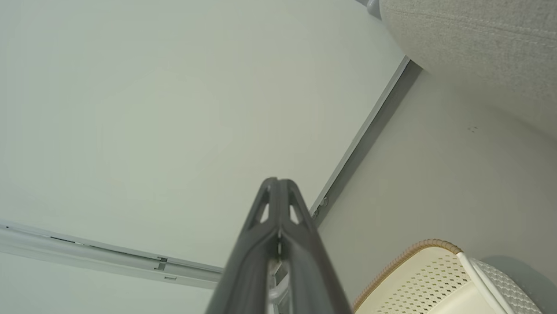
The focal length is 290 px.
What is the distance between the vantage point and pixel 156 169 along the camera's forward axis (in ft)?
2.663

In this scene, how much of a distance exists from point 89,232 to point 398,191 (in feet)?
3.109

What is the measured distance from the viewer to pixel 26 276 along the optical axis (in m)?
0.696

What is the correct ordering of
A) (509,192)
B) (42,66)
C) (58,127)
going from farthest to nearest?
(58,127)
(42,66)
(509,192)

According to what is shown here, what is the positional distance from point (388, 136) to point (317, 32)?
1.152 ft

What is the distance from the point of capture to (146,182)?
2.718 feet

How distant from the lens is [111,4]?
0.600 metres

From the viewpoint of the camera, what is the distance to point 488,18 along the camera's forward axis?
231 millimetres

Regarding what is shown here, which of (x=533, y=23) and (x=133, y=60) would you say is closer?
(x=533, y=23)

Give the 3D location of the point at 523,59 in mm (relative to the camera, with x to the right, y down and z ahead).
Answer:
(183, -73, 212)

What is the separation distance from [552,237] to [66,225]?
117.4 cm

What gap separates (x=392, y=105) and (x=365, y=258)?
1.446 ft

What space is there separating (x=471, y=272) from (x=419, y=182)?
1.158ft

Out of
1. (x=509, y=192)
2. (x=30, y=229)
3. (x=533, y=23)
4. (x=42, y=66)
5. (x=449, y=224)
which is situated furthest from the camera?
(x=30, y=229)

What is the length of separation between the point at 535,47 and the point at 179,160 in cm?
77.1

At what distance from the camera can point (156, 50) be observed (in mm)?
659

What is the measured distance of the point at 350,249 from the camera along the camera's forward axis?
0.826 metres

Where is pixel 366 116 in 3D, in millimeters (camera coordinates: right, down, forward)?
(248, -114, 808)

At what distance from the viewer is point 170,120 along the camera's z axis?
74.5cm

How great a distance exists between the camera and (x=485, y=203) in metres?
0.511

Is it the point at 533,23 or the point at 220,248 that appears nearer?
the point at 533,23

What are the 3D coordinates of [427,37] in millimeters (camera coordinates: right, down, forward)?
(170, -137, 330)

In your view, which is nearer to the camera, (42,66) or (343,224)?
(42,66)
